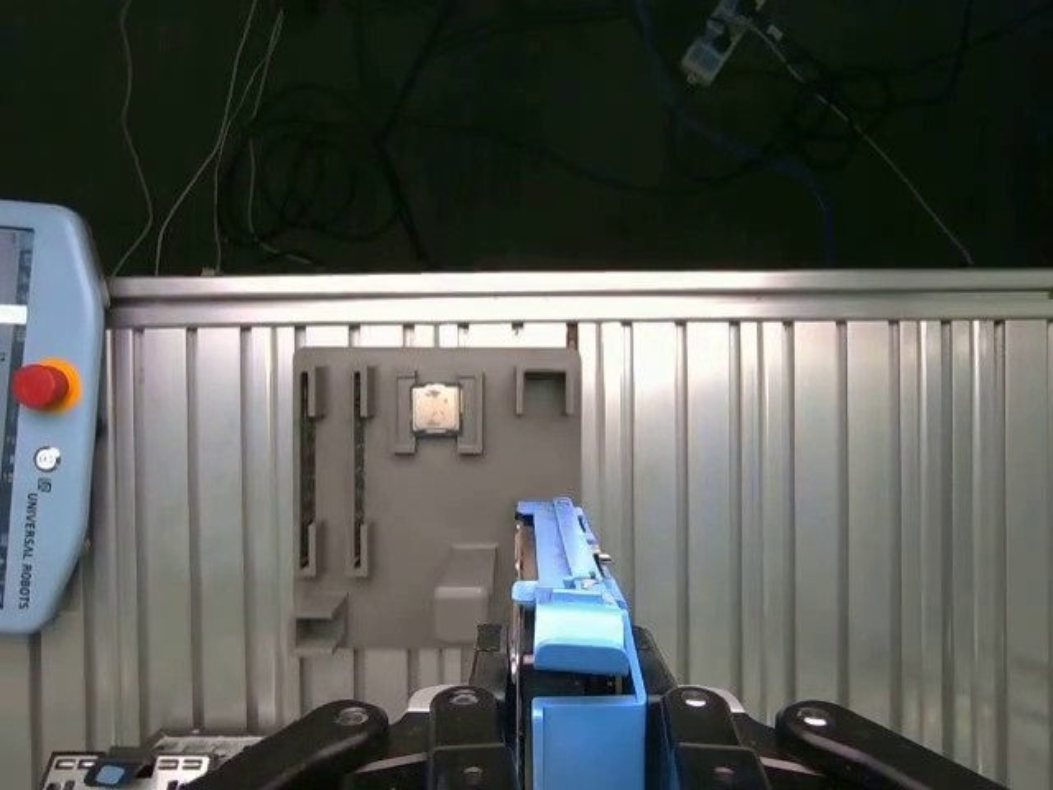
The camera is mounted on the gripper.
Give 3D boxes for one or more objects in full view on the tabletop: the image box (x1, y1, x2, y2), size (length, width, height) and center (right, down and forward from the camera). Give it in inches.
1. gray plastic motherboard fixture: [295, 347, 581, 655], [8.3, 7.8, 5.8], [-2.4, 2.9, 15.8] in

